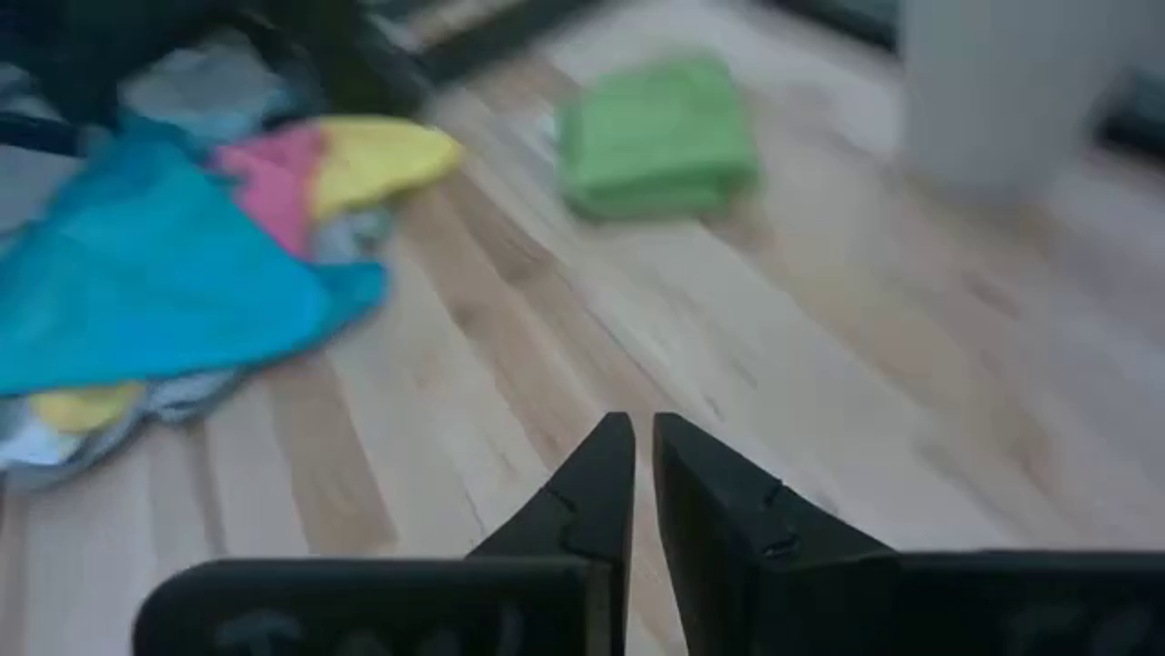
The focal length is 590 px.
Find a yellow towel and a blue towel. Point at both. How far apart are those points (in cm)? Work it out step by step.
Yellow towel: pixel (386, 155), depth ≈ 50.3 cm
Blue towel: pixel (155, 290), depth ≈ 41.4 cm
Offset in the image plane ≈ 18.2 cm
Depth offset = 50.3 − 41.4 = 8.9 cm
Total distance = √(offset in the image plane² + depth offset²) = √(18.2² + 8.9²) = 20.3 cm
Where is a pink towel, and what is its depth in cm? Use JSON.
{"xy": [273, 161], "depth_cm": 46.2}
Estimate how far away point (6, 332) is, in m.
0.42
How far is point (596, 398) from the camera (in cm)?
34.2
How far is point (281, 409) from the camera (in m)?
0.39
